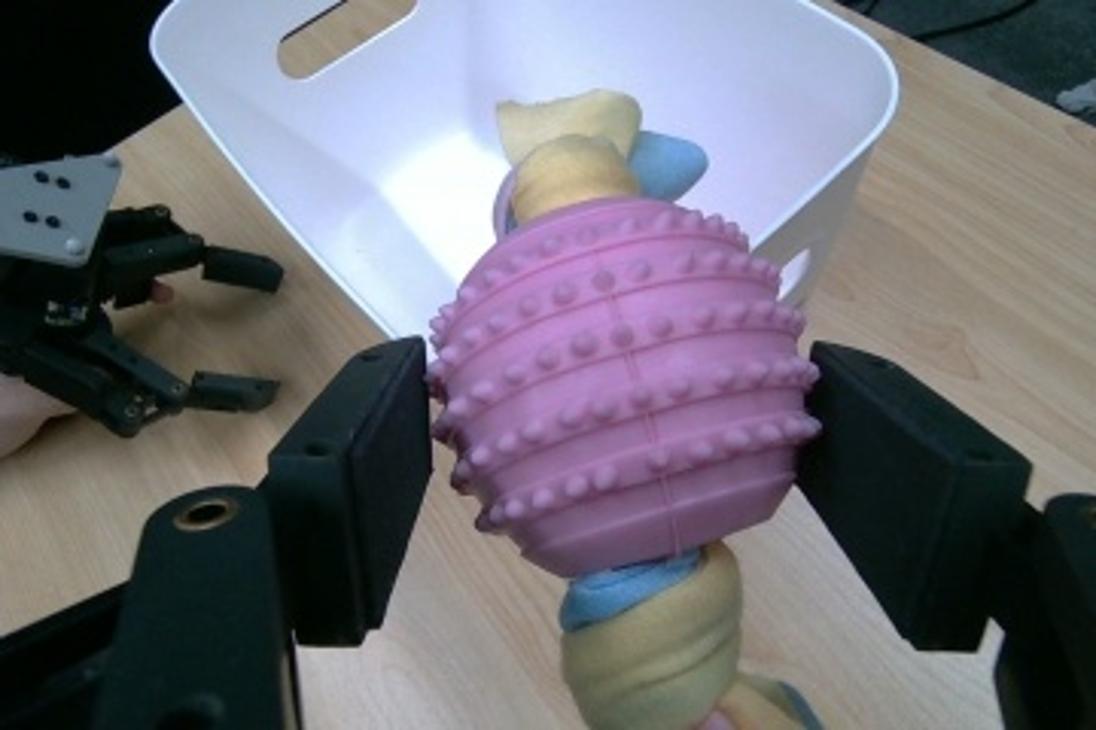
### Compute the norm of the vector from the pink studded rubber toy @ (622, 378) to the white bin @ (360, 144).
Around 345 millimeters

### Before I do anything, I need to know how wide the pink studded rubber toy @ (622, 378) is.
Around 50 millimeters

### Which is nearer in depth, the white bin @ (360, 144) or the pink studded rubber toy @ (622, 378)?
The pink studded rubber toy

